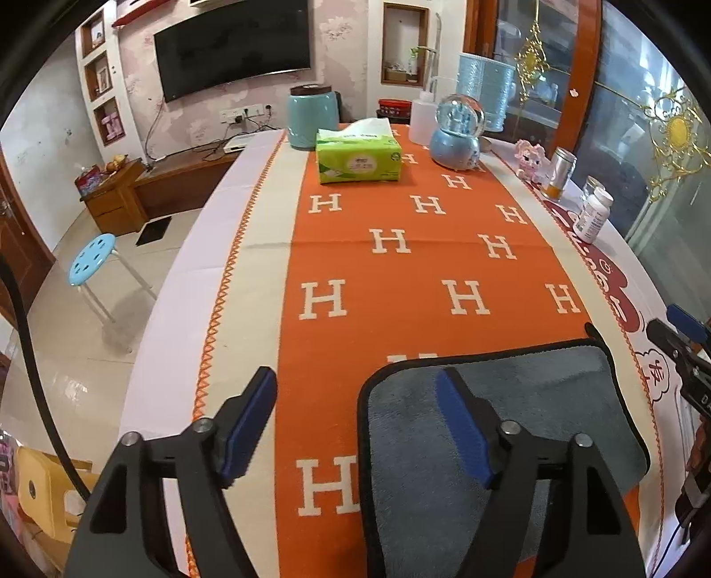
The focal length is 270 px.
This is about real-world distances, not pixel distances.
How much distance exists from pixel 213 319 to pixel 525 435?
0.276 metres

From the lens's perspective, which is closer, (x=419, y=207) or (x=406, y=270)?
(x=406, y=270)

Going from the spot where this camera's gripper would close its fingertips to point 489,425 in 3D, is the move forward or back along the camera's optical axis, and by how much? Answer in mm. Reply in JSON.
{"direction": "back", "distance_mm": 53}

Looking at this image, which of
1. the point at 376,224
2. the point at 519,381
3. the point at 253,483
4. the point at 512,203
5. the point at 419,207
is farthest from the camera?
the point at 512,203

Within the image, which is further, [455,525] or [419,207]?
[419,207]

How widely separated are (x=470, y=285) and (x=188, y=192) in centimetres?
199.0

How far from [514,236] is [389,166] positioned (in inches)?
8.71

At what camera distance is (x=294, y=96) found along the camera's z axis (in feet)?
1.392

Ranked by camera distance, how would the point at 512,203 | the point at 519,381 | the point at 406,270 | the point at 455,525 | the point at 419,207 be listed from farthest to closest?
the point at 512,203 > the point at 419,207 > the point at 406,270 > the point at 519,381 > the point at 455,525

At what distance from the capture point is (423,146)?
1.757 feet

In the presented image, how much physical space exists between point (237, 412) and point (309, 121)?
549 millimetres

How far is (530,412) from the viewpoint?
187 mm

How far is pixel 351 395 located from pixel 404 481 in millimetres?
83

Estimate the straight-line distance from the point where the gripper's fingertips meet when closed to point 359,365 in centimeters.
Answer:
10.2

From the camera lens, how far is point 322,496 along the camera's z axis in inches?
6.42

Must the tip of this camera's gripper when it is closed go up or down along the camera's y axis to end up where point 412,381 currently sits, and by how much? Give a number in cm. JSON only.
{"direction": "down", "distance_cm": 3.0}

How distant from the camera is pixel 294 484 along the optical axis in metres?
0.168

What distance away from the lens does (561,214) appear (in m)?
0.405

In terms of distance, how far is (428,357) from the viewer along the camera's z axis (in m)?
0.234

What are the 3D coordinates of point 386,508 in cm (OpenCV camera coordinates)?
(2.2, 13.8, 14.3)

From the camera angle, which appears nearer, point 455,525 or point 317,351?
point 455,525

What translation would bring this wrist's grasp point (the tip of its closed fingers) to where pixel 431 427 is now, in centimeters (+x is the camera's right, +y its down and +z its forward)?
(5.9, 6.1, 5.6)

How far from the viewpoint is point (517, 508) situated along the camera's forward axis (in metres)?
0.043

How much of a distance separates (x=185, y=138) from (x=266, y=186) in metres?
1.959

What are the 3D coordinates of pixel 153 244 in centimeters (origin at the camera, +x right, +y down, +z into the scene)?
(-140.0, -39.7, 150.2)

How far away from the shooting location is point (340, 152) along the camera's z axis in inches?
14.59

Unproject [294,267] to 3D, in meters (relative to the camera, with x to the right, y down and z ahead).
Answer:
(-0.066, -0.038, 0.299)
